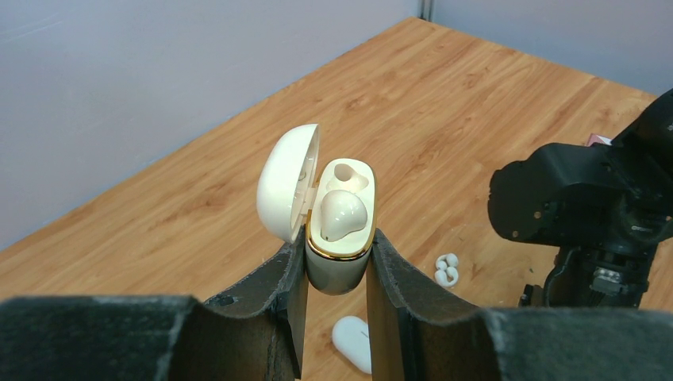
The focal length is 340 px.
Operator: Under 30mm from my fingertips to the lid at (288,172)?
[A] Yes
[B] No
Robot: B
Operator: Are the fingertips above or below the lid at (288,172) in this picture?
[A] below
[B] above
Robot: A
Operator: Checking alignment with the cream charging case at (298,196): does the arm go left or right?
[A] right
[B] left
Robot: B
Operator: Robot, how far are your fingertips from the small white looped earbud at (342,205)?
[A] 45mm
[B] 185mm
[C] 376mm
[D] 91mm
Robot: A
